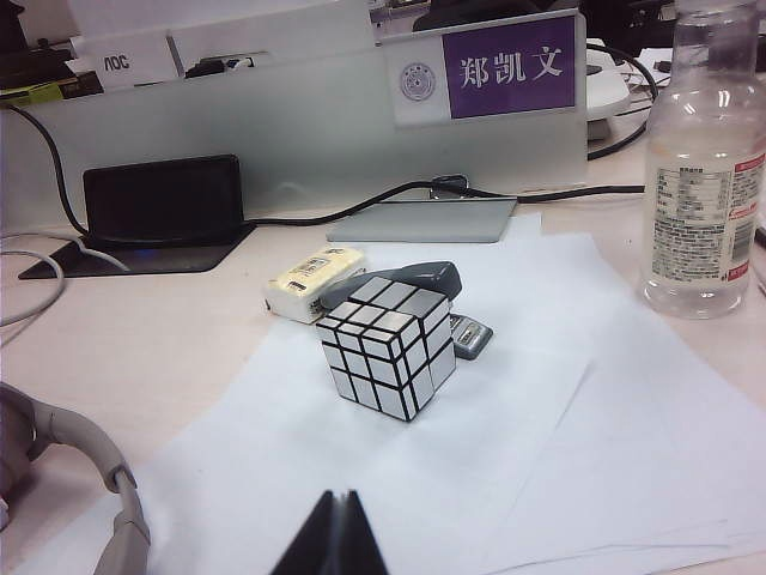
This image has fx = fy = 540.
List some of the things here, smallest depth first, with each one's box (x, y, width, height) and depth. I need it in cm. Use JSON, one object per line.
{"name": "white paper sheet", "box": [17, 235, 749, 340], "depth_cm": 26.4}
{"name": "white paper sheet", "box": [16, 320, 569, 255], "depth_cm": 29.8}
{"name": "clear glass bottle", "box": [642, 0, 124, 319], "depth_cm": 30.0}
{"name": "gray headphones", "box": [0, 382, 151, 193], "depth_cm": 31.2}
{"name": "silver USB flash drive", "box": [450, 314, 43, 47], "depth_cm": 36.2}
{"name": "yellow white eraser", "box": [263, 247, 103, 76], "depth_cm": 41.7}
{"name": "purple name plate", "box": [442, 17, 134, 102], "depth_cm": 50.8}
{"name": "white paper sheet", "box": [503, 212, 38, 29], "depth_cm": 50.9}

